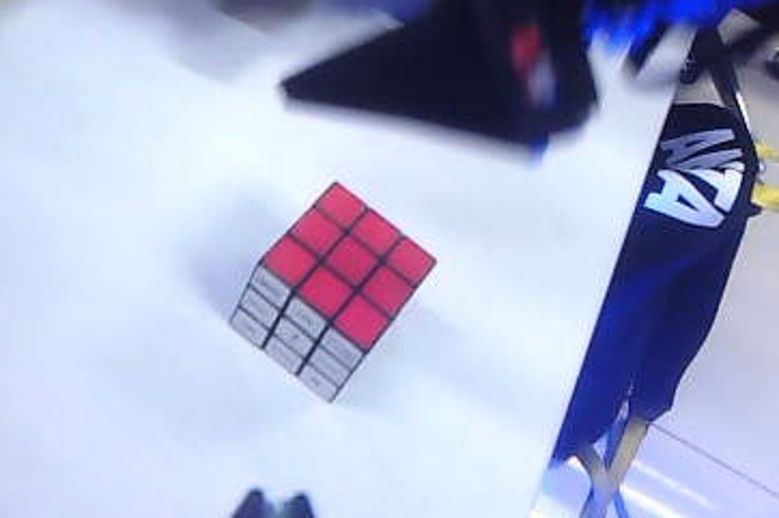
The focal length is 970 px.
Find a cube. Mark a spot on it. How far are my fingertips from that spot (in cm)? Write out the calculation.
Where the fingertips would meet: at (275, 507), depth ~ 9.5 cm
Cube: at (336, 280), depth ~ 39.3 cm
Ahead = object depth - fingertip depth = 39.3 - 9.5 = 29.8 cm
Right of the fingertips ~ -0.5 cm
Down from the fingertips ~ 2.8 cm
Total distance = sqrt(ahead**2 + right**2 + down**2) = sqrt(29.8**2 + (-0.5)**2 + 2.8**2) = 29.9 cm
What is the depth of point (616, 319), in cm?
109.2
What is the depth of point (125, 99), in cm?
48.3
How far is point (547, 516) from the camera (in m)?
1.203
